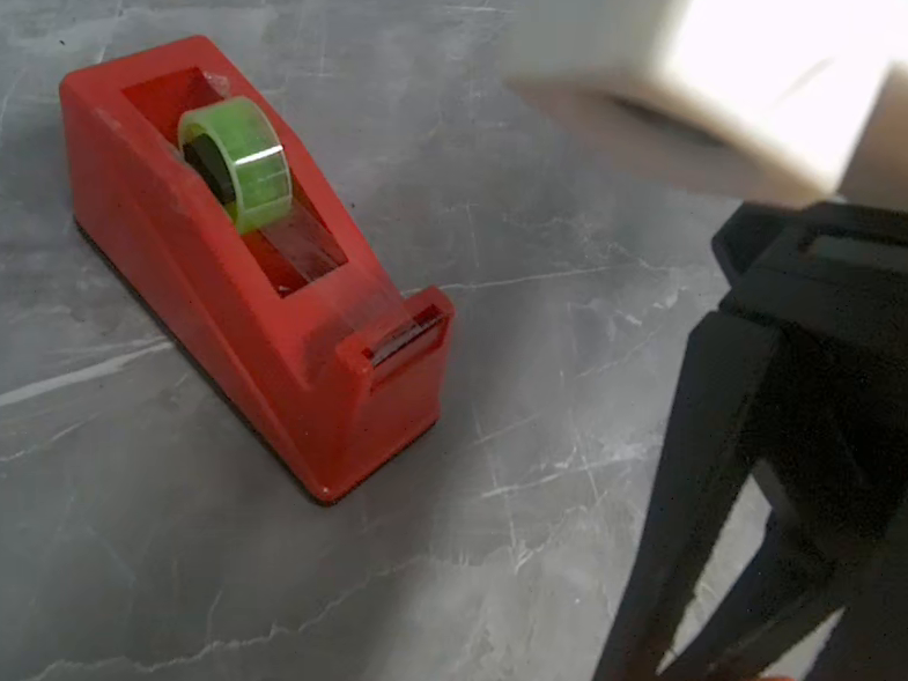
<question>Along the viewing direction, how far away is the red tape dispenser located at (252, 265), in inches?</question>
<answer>approx. 9.8 inches</answer>
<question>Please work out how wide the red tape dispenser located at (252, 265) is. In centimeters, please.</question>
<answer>approx. 7.8 centimeters</answer>
